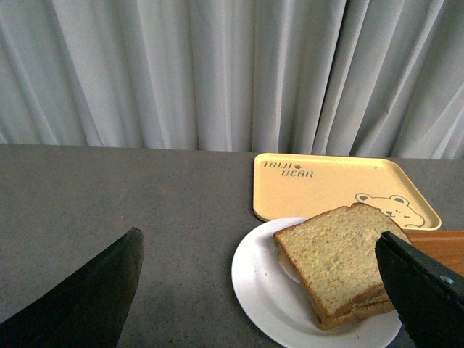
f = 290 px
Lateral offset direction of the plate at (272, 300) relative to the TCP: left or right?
Right

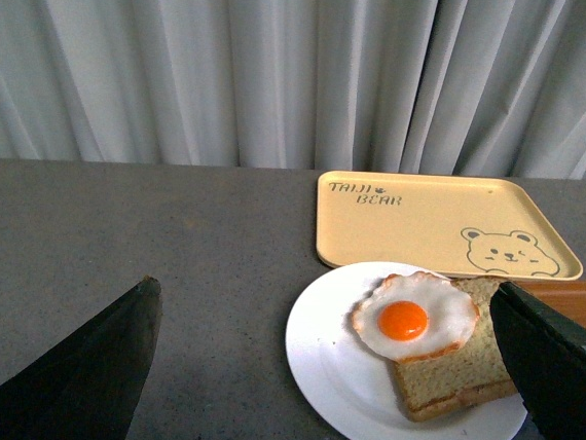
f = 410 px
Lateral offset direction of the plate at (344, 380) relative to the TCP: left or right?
Right

